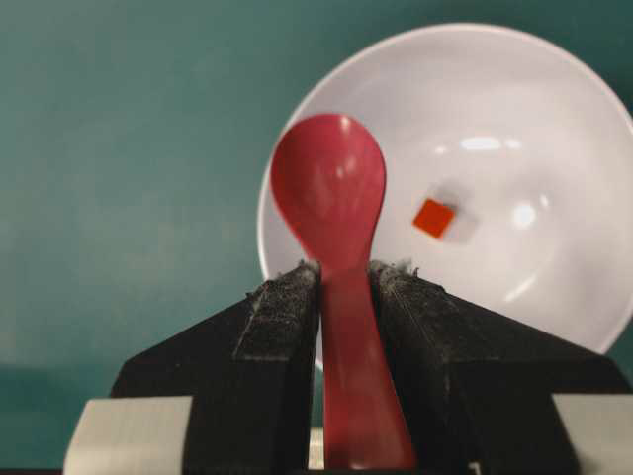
the red block, width
0.014 meters

Tell me how far into the scene the bowl sits, measured from the camera.
0.256 meters

How far does the bowl @ (555,120) sit from the red block @ (433,217)?
0.061 meters

